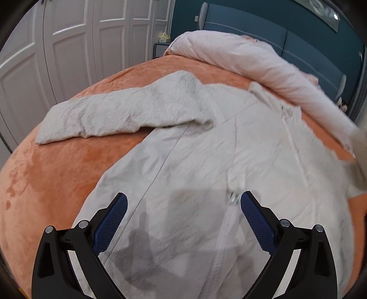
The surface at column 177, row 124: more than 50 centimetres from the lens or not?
No.
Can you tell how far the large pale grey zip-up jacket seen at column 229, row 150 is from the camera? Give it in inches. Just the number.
8.5
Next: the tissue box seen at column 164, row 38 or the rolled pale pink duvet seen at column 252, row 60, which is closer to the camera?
rolled pale pink duvet
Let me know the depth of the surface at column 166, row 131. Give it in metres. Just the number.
0.223
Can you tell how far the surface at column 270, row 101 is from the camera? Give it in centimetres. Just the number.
36.4
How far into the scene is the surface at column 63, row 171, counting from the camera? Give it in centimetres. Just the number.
15.8
